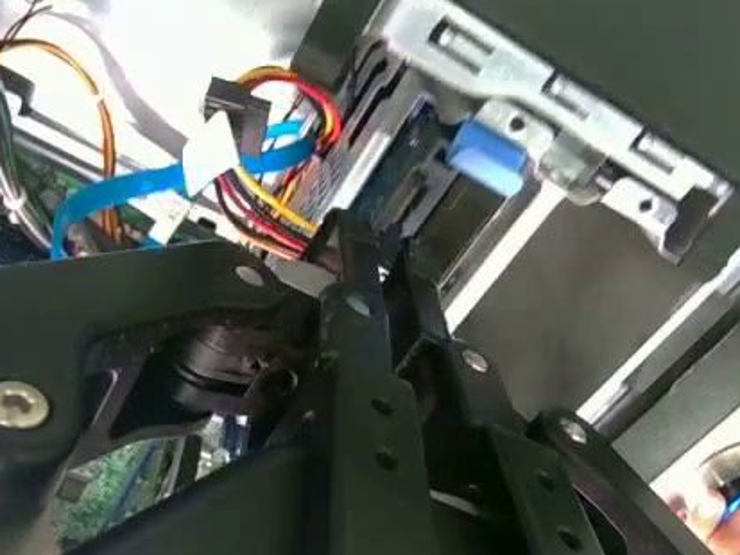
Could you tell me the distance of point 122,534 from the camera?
65 millimetres

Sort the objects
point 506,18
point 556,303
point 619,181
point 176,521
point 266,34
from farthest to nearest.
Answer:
point 266,34, point 556,303, point 619,181, point 506,18, point 176,521

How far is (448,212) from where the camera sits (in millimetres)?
170

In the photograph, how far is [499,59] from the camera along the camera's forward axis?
13.5 cm

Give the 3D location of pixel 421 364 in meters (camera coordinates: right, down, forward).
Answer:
(0.009, 0.016, 0.132)

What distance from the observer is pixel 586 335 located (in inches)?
8.62

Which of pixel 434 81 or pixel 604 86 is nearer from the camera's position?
pixel 604 86

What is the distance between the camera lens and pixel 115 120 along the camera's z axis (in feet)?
1.010

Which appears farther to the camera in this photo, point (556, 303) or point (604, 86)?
point (556, 303)

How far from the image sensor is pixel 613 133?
143 mm

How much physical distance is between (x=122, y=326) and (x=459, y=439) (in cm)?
5.3

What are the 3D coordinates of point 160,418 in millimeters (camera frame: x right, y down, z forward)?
(-31, 21, 103)

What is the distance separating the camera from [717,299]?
0.539ft

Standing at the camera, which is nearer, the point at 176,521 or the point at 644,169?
the point at 176,521

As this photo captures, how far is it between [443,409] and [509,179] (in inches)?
2.30

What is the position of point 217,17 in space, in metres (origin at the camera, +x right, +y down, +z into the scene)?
(-0.062, -0.106, 0.290)

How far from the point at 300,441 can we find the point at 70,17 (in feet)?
0.854

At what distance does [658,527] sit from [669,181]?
0.075 m

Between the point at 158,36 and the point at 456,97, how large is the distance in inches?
7.17

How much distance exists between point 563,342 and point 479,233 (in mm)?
78

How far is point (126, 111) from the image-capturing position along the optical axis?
0.306 meters

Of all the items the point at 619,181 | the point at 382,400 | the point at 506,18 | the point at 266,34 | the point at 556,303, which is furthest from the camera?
the point at 266,34

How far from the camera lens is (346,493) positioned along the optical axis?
7.2cm
